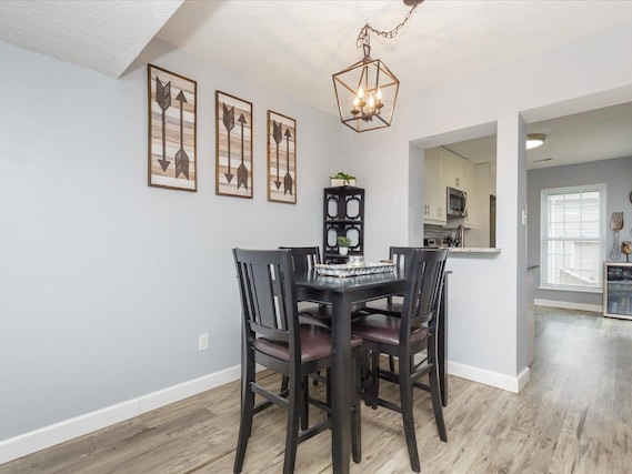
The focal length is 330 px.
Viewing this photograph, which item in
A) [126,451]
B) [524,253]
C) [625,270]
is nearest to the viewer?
[126,451]

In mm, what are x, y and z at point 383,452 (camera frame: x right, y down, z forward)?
(352, 1124, 1751)

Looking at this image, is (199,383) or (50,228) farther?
(199,383)

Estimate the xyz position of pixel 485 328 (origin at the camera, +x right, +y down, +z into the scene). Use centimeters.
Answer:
(135, 72, 268)

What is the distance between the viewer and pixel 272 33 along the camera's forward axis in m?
2.18

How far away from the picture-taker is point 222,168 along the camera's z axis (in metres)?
2.53

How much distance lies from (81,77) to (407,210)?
2610 millimetres

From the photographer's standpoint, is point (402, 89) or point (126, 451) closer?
point (126, 451)

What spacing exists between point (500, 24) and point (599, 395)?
104 inches

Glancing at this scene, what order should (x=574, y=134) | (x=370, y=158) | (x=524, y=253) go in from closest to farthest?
1. (x=524, y=253)
2. (x=370, y=158)
3. (x=574, y=134)

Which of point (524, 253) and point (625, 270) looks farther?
point (625, 270)

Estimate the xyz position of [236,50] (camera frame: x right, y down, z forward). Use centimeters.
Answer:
(-57, -132, 236)

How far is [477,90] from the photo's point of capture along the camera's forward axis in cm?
274

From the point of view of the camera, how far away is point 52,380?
1.78m

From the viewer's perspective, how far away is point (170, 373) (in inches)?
89.0

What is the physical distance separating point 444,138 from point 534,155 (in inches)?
122

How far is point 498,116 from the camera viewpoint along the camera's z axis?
103 inches

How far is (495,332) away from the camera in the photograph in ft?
8.62

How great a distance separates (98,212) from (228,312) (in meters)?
1.14

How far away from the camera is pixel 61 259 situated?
71.6 inches

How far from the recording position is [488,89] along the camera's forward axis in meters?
2.68

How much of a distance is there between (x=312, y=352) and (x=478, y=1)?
6.87ft

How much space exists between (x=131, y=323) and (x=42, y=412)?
586 millimetres
